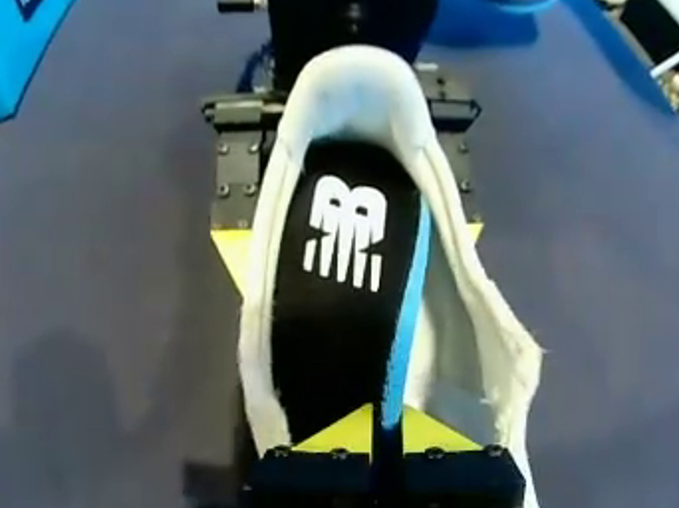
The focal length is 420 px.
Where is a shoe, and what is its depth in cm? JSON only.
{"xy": [374, 304], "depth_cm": 14.8}
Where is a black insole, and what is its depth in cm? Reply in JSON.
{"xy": [346, 254], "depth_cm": 15.5}
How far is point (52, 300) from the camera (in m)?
0.183
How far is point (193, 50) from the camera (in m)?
0.284
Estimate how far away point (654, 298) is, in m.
0.252
